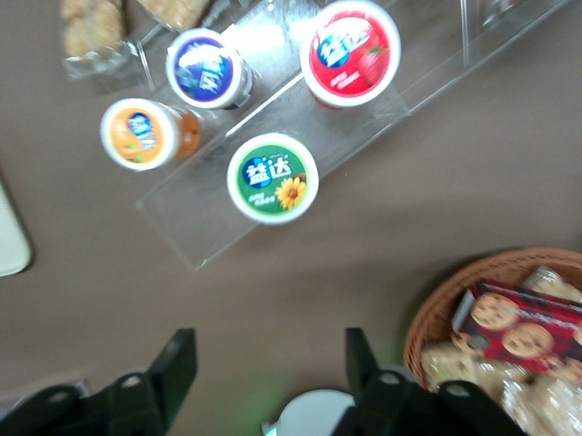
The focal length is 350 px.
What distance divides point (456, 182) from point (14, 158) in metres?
0.569

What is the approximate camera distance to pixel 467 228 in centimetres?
45.0

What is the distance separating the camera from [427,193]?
44.1 centimetres

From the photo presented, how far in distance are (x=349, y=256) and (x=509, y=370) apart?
0.241 metres

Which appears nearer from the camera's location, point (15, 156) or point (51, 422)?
point (51, 422)

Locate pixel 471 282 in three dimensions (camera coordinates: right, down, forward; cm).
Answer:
(20.6, 7.4, 40.6)

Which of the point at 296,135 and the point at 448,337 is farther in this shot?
the point at 448,337

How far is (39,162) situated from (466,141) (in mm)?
543

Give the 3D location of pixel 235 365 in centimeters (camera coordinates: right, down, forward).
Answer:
(-8.9, 21.9, 51.8)

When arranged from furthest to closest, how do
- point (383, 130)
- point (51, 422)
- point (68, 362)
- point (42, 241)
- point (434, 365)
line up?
point (68, 362) > point (42, 241) > point (434, 365) > point (383, 130) > point (51, 422)

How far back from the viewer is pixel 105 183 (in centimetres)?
45.7

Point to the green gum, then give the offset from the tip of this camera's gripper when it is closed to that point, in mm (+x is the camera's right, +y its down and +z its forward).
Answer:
[271, 177], offset (-4, -78, 55)

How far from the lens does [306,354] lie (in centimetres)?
50.8

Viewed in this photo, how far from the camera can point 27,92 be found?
1.417 feet

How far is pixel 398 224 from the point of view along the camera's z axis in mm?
453

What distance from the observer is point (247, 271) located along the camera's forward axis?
479 millimetres

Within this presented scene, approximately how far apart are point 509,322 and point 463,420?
1.186ft

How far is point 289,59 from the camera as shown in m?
0.407
